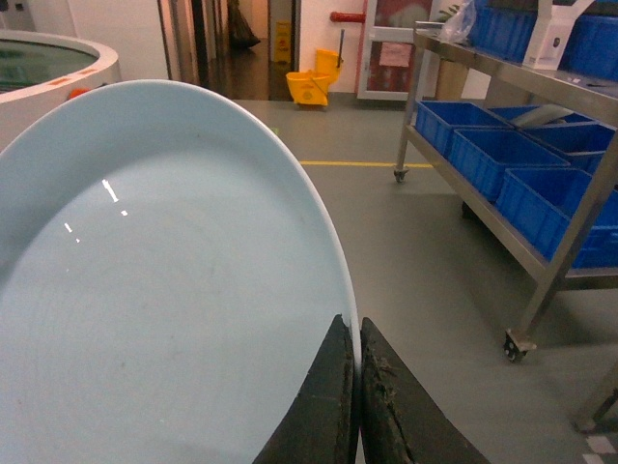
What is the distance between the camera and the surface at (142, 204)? Approximately 14.4 centimetres.
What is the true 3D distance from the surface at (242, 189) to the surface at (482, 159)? Approximately 166.8 centimetres.
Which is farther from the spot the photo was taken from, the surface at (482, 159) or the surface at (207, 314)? The surface at (482, 159).
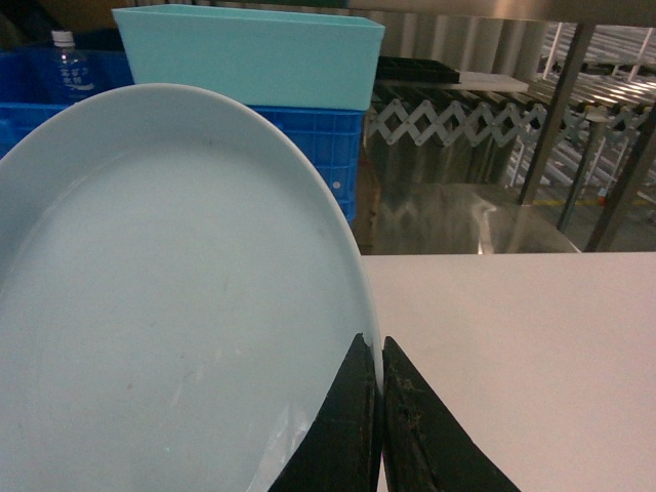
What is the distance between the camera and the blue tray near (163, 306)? Approximately 13.5 centimetres.
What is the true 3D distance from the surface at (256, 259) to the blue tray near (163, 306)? Approximately 3.7 centimetres.
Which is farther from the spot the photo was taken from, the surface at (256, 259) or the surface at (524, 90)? The surface at (524, 90).
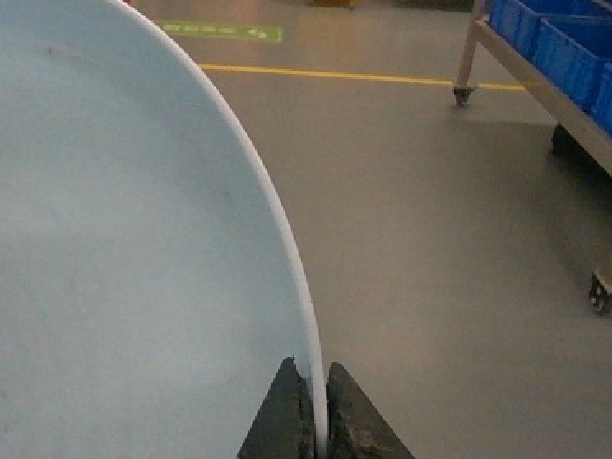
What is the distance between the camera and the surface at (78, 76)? Approximately 12.7 centimetres.
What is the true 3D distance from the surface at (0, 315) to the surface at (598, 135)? Approximately 198.1 centimetres.
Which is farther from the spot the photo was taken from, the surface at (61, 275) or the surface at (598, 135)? The surface at (598, 135).
